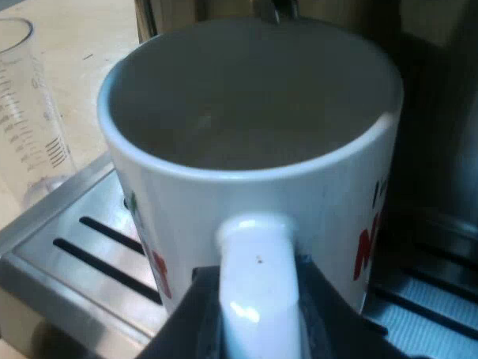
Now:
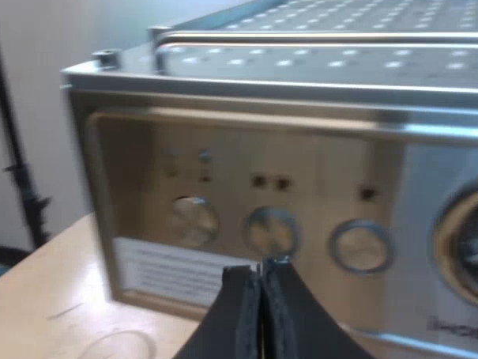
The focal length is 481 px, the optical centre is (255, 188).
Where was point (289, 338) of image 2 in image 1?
on the gripper
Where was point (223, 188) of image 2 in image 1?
out of view
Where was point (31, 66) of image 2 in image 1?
out of view
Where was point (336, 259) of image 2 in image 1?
out of view
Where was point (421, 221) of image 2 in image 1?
out of view
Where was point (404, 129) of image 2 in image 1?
out of view
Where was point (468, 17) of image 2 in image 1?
out of view
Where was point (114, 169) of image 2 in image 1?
out of view
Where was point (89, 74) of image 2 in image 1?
out of view
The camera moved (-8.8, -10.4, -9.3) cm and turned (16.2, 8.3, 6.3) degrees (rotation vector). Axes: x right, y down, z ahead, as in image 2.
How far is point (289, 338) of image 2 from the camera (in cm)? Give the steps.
In image 1: it moves with the camera, so can't triangulate
Estimated depth ≈ 8.1 cm
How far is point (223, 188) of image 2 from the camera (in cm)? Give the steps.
In image 1: out of view, so can't triangulate
Estimated depth ≈ 15.9 cm
